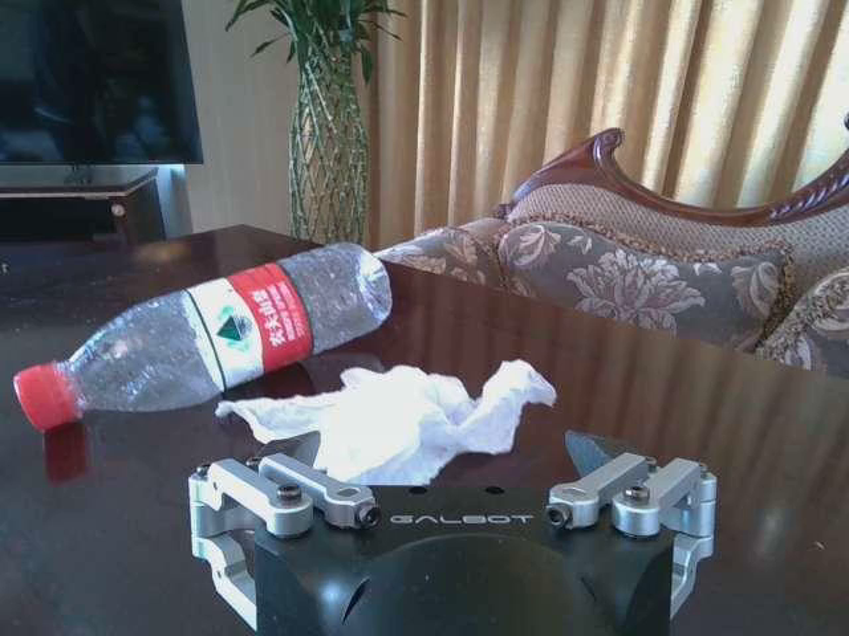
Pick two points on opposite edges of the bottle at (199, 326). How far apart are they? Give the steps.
Physical size: about 6.2 cm
Opposite edges: (188, 289), (220, 393)
Size in pixels = sqrt((220 - 188)^2 + (393 - 289)^2) = 109 px
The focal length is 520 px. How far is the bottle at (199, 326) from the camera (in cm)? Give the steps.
Depth = focal length * physical size / size in pixels = 520 * 6.2 / 109 = 29.6 cm
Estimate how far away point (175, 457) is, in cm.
25.3
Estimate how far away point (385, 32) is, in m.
2.365
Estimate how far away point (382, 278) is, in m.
0.348
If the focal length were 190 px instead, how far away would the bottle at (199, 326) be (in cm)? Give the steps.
Depth = focal length * physical size / size in pixels = 190 * 6.2 / 109 = 10.8 cm
